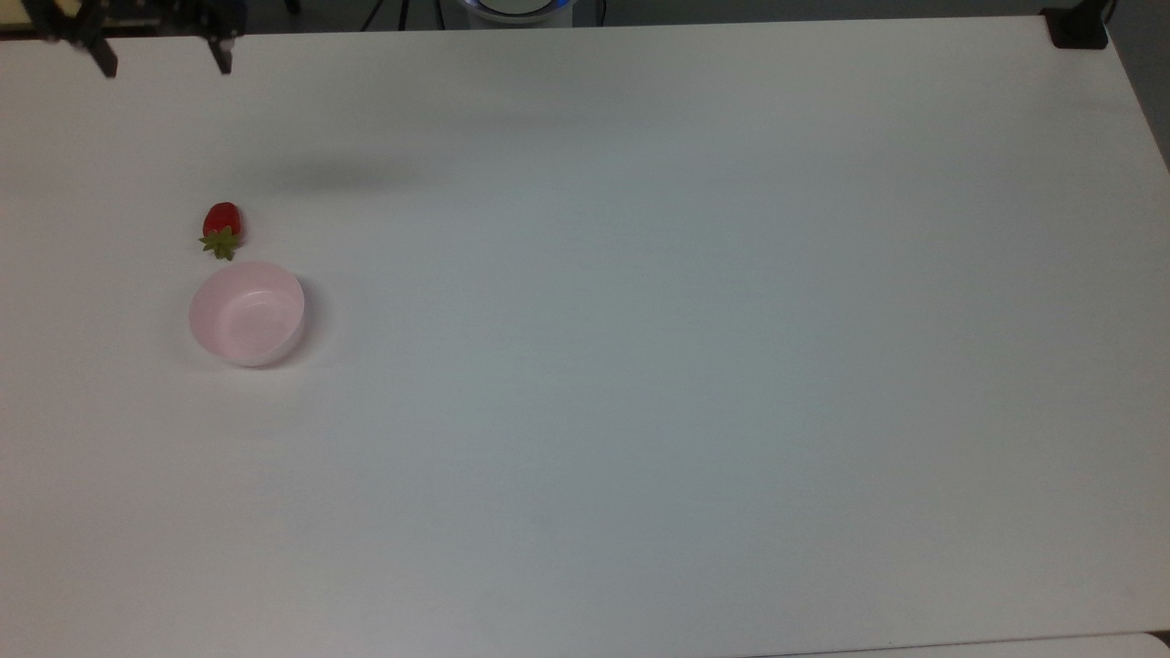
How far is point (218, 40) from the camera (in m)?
0.640
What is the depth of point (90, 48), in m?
0.637
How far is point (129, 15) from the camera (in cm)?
61.0
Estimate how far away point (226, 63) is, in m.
0.669
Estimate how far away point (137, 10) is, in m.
0.596
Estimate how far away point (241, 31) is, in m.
0.635
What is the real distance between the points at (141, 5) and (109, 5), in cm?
2.2
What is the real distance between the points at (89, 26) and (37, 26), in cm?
4.0
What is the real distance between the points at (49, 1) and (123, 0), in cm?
6.3
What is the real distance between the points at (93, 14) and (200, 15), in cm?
7.4
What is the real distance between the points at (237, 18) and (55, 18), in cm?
13.8
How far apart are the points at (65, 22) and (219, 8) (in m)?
0.126
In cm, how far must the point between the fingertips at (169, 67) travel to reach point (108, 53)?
4.5
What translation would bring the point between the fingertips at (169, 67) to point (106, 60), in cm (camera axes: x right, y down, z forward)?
-4.1, 0.1, -2.0
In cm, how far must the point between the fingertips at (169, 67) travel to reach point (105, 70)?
4.7
